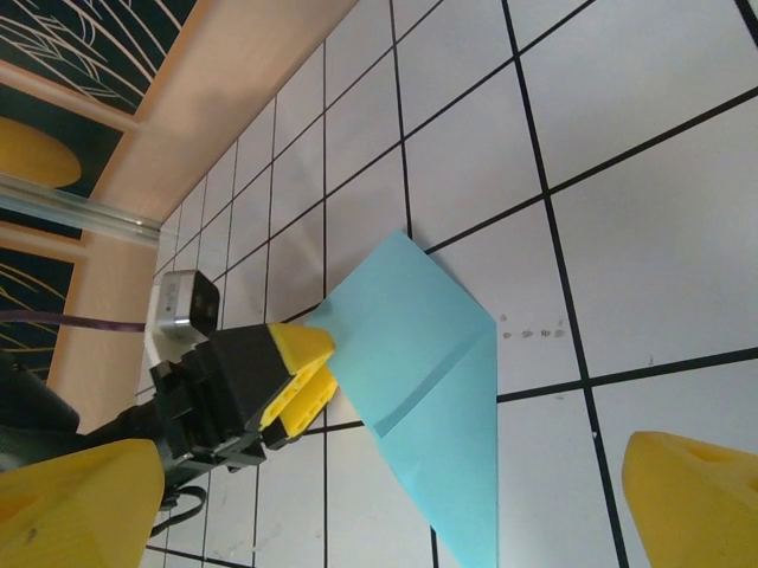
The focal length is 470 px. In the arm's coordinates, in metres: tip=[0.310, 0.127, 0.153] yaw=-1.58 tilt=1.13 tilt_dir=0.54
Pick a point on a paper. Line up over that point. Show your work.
Paper: pixel (415, 360)
Where the gripper would land: (662, 473)
Error right in the image ≈ -0.116 m
Error up in the image ≈ 0.068 m
Image right, in the arm's axes = (cos(yaw), sin(yaw)) = (cos(-1.58), sin(-1.58)) = (-0.009, -1.000)
Image up, in the arm's axes = (-sin(yaw), cos(yaw)) = (1.000, -0.009)
Move = error right × image right + error up × image up = -0.116 × (-0.009, -1.000) + 0.068 × (1.000, -0.009) = (0.069, 0.115) m
Target = tip + move = (0.310, 0.127) + (0.069, 0.115) = (0.379, 0.242) m
Length of the move = √(0.069² + 0.115²) = 0.134 m
Lined up before the move (within 0.02 m)? 0.134 ≥ 0.02, so no
